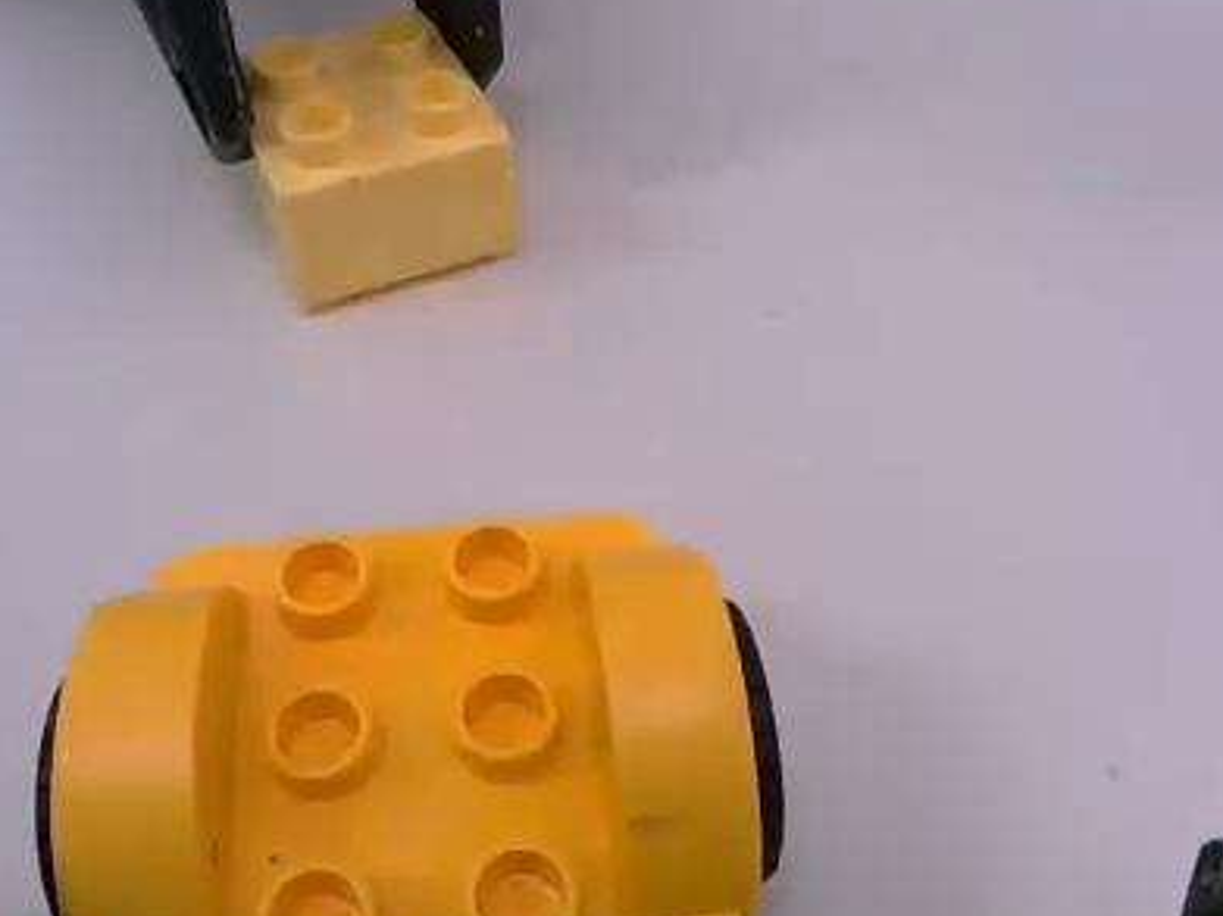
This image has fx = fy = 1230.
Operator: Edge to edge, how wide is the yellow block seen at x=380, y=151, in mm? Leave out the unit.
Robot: 32
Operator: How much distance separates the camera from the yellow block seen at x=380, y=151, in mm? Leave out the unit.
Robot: 161
